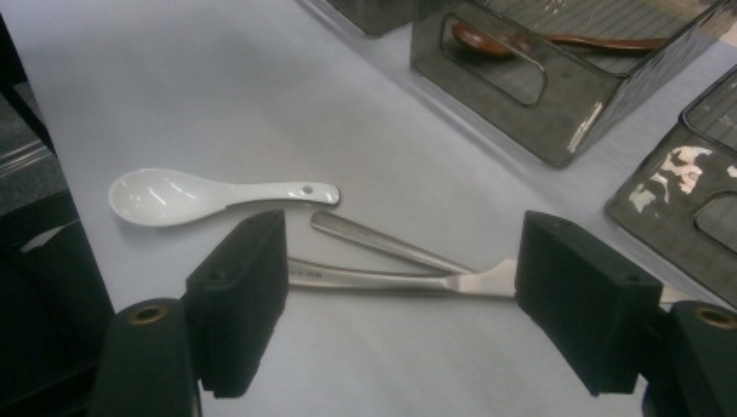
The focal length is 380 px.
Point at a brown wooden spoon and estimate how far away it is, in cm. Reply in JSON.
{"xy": [617, 47], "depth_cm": 31.3}
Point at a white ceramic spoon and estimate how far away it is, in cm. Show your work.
Pixel: (160, 197)
Endpoints: (108, 197), (338, 197)
Apparent size = 338 - 108 = 230 px
Real size ≈ 13.3 cm
Depth = focal length × real size / apparent size = 380 × 13.3 / 230 = 22.0 cm
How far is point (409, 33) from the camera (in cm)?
33.9
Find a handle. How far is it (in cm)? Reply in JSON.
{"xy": [339, 226], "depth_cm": 22.9}
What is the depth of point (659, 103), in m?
0.29
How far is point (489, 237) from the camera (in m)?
0.23
